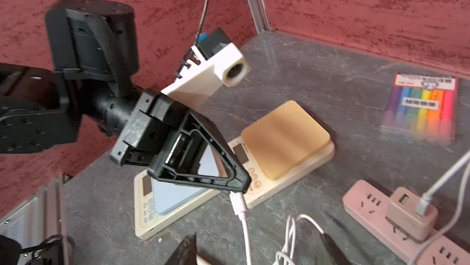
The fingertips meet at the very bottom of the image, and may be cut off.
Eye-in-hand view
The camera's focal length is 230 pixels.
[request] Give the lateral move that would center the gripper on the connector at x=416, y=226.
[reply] 0.169m to the right.
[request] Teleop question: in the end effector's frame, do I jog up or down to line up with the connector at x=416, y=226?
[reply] Down.
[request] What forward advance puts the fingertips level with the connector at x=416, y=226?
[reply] 0.107m.
